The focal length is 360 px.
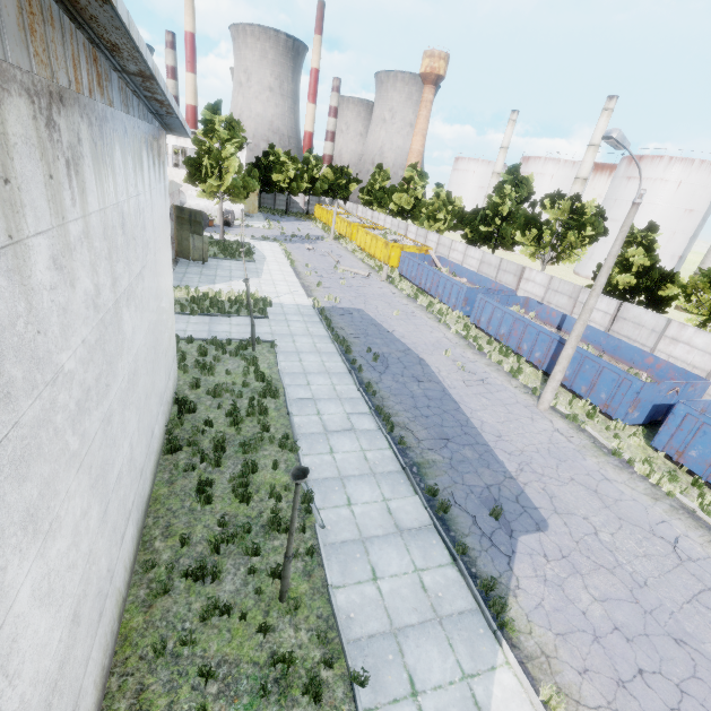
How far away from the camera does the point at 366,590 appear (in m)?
7.64

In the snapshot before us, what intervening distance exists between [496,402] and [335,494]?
922 cm

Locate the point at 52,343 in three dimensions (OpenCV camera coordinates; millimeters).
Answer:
(-3087, -130, 3683)

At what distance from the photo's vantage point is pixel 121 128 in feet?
19.1

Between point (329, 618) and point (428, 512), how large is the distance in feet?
12.1

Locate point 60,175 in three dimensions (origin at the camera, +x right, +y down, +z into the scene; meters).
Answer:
(-3.09, -1.89, 3.77)

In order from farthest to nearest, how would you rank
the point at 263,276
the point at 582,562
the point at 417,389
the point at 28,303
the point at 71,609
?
the point at 263,276 → the point at 417,389 → the point at 582,562 → the point at 71,609 → the point at 28,303

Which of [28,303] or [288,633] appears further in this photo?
[288,633]

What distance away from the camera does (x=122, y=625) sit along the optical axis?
20.9 feet

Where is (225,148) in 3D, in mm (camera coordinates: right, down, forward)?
(-11404, -18191, 31596)

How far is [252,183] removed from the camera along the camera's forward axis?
3351 centimetres

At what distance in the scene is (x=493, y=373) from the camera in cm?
1858

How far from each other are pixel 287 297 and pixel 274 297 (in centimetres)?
93

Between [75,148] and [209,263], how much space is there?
1023 inches

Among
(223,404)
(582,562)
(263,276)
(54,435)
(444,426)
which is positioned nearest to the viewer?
(54,435)

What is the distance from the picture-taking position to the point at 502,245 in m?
36.8

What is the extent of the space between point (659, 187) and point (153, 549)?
65602 mm

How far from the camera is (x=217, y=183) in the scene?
31249 millimetres

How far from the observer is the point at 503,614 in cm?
765

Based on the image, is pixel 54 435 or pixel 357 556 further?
pixel 357 556

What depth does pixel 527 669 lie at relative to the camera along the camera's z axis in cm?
683

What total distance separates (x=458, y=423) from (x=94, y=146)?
12.9 metres

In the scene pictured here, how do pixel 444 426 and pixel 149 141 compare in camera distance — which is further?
pixel 444 426
